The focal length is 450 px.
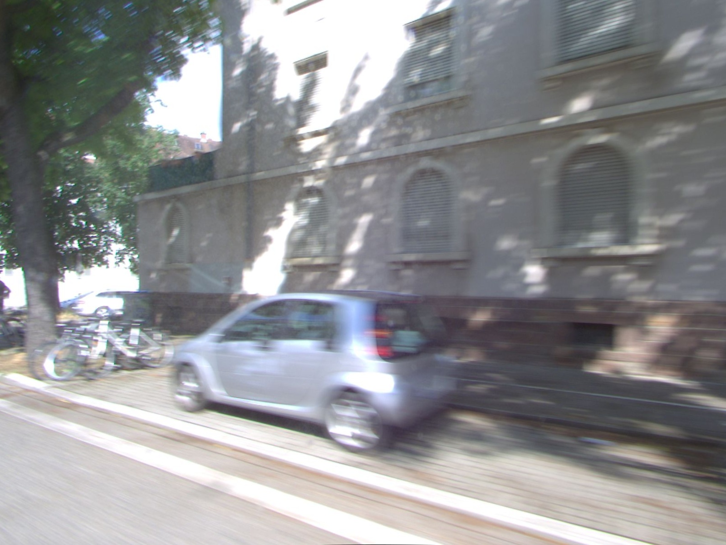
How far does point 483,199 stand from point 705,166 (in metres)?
3.36

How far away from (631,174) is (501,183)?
2069mm

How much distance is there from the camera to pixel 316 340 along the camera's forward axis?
4518 millimetres

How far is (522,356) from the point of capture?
306 inches

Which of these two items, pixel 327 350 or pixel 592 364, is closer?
pixel 327 350

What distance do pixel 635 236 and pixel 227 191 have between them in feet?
32.1

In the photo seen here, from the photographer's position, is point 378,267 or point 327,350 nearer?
point 327,350

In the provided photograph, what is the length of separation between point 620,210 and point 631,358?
7.46 ft

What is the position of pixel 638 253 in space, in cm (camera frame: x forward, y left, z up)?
(682, -430, 29)

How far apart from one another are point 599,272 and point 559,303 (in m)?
0.79

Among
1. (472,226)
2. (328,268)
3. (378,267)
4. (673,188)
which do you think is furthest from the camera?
(328,268)

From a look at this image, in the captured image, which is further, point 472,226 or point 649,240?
point 472,226

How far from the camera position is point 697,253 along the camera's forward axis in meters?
6.49

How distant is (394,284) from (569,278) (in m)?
3.43

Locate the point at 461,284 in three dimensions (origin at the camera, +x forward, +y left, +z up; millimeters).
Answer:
(8560, -1897, -215)

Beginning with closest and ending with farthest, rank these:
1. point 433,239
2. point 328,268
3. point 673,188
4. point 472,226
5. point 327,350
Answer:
1. point 327,350
2. point 673,188
3. point 472,226
4. point 433,239
5. point 328,268

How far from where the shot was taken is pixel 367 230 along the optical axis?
9740 mm

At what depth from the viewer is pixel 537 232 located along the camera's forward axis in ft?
25.4

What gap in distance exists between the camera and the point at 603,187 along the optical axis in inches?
288

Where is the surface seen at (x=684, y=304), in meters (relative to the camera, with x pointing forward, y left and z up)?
(6.47, -4.79, -0.46)

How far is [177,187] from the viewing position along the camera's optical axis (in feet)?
44.7

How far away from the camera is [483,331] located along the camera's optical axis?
817cm

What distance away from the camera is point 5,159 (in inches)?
371
